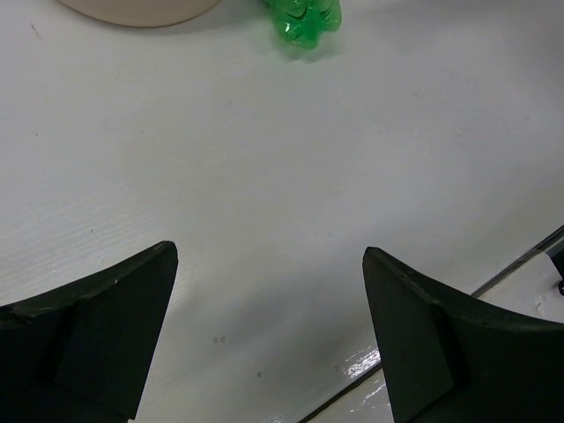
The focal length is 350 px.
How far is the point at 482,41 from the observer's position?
405 millimetres

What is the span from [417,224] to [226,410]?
22.4cm

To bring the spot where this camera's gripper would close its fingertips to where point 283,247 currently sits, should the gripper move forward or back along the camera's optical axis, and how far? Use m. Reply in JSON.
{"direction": "forward", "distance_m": 0.137}

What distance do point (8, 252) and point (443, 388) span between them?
28.1cm

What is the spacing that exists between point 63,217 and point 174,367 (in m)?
0.14

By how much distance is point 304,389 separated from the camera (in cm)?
26.1

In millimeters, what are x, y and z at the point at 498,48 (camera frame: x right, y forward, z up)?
(258, 409, 198)

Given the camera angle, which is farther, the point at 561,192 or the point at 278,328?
the point at 561,192

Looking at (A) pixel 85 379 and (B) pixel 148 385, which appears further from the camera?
(B) pixel 148 385

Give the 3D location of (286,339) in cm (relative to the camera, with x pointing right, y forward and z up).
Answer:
(0.4, 26.8, -9.7)

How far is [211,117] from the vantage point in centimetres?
30.1

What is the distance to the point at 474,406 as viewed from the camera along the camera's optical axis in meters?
0.07

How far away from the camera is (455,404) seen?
0.240 feet

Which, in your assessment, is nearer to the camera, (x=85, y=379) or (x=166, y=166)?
(x=85, y=379)

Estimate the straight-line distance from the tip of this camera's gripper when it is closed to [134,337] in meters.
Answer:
0.06

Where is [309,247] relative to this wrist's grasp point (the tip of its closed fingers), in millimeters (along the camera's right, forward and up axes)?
(29, 142, -11)

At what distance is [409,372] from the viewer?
0.310 feet

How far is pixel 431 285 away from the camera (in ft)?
0.32

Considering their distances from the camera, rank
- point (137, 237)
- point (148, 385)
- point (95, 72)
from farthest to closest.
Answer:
1. point (95, 72)
2. point (137, 237)
3. point (148, 385)

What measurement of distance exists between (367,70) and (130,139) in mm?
241

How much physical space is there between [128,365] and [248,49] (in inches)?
11.84

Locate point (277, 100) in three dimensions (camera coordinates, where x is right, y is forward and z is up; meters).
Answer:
(-0.005, 0.321, 0.105)

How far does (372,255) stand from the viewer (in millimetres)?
136

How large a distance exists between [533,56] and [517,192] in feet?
0.63

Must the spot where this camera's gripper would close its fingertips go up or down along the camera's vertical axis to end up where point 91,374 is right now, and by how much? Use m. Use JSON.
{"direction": "down", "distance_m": 0.024}

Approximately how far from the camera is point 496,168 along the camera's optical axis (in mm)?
360

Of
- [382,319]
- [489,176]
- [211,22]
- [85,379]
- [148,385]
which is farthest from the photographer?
[489,176]
